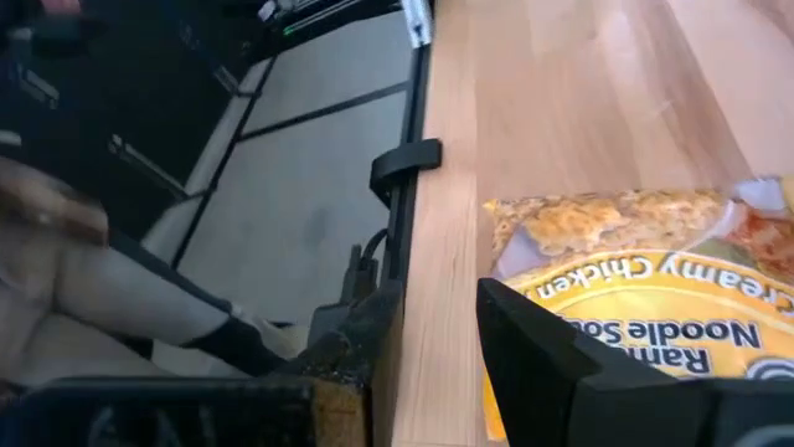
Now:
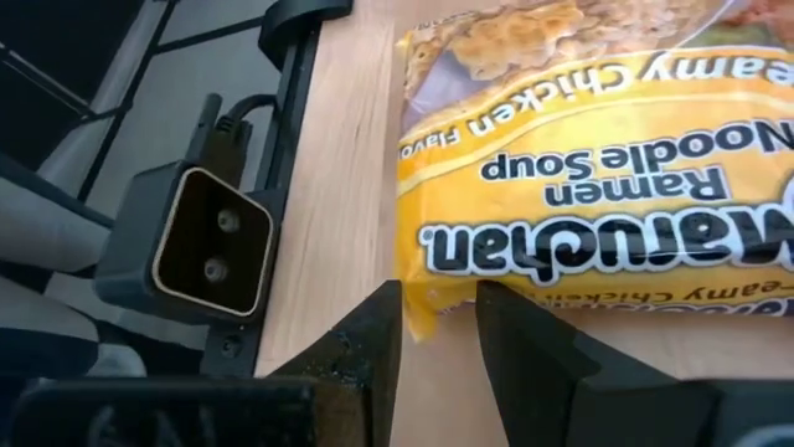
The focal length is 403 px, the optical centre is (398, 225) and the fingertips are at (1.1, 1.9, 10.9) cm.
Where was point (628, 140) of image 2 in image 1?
[647, 318]
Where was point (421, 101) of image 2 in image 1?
[504, 263]
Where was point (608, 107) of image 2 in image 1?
[635, 290]
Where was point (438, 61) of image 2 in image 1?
[515, 233]
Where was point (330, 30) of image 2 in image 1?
[425, 177]
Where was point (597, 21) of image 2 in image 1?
[629, 221]
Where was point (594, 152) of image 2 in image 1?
[624, 323]
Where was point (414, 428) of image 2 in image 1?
out of view
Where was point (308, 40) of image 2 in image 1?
[408, 185]
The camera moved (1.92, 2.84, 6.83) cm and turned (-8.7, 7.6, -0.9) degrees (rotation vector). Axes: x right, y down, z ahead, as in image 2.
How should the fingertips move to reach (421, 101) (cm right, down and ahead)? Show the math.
Same point in image 1: (504, 263)
Lens distortion: small
With the camera's turn undone = (504, 263) rotated by (8.7, -7.6, 0.9) degrees = (448, 203)
Parallax in y = 203 - 101 = 102 px
Pixels from centre = 203 - 225 = -22 px
Depth = (focal length × move down - pixels from centre × move ahead) / parallax = (403 × 2.84 - (-22) × 6.83) / 102 = (1144.52 - (-150.26)) / 102 = 1294.78 / 102 = 12.7 cm
Right of the camera = (x - centre x) × depth / focal length = (421 - 398) × 12.7 / 403 = 0.7 cm
Down from the camera = (y - centre y) × depth / focal length = (101 - 225) × 12.7 / 403 = -3.9 cm
Offset = (right, down, depth) - fingertips = (0.7, -3.9, 12.7) - (1.1, 1.9, 10.9) = (-0.4, -5.8, 1.8) cm
Between the fingers? no
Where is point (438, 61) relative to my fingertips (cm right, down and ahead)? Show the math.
Same point in image 1: (515, 233)
Lens distortion: small
With the camera's turn undone = (515, 233) rotated by (8.7, -7.6, 0.9) degrees = (460, 173)
Parallax in y = 173 - 61 = 112 px
Pixels from centre = 173 - 225 = -52 px
Depth = (focal length × move down - pixels from centre × move ahead) / parallax = (403 × 2.84 - (-52) × 6.83) / 112 = (1144.52 - (-355.16)) / 112 = 1499.68 / 112 = 13.4 cm
Right of the camera = (x - centre x) × depth / focal length = (438 - 398) × 13.4 / 403 = 1.3 cm
Down from the camera = (y - centre y) × depth / focal length = (61 - 225) × 13.4 / 403 = -5.5 cm
Offset = (right, down, depth) - fingertips = (1.3, -5.5, 13.4) - (1.1, 1.9, 10.9) = (0.2, -7.4, 2.5) cm
Between the fingers? no
